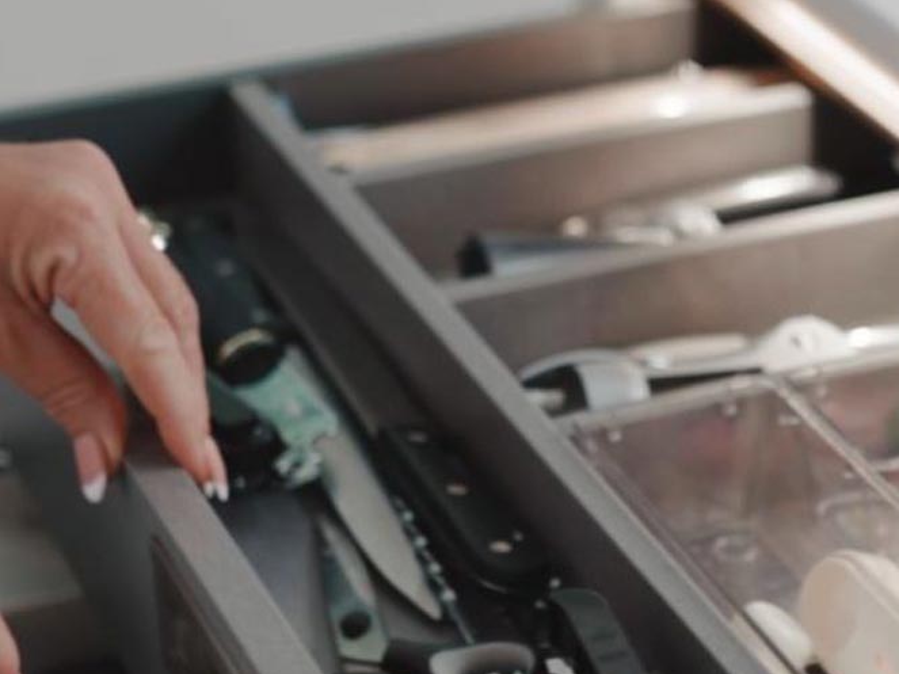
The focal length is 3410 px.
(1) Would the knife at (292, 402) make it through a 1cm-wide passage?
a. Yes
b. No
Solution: b
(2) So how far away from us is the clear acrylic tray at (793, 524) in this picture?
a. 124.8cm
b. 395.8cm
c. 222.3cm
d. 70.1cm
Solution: a
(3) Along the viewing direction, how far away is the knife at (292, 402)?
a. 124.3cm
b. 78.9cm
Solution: a
